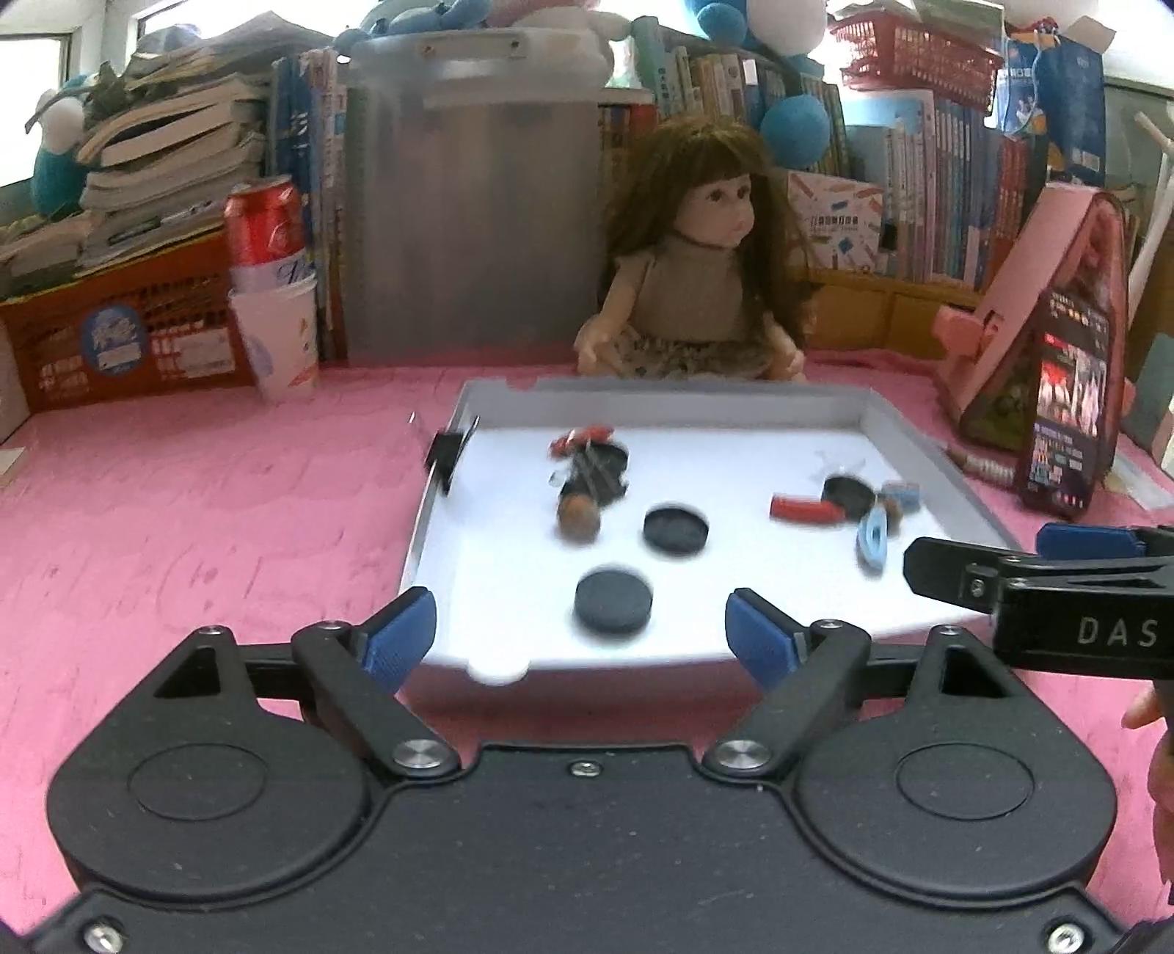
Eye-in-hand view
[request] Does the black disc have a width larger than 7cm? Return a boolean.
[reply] false
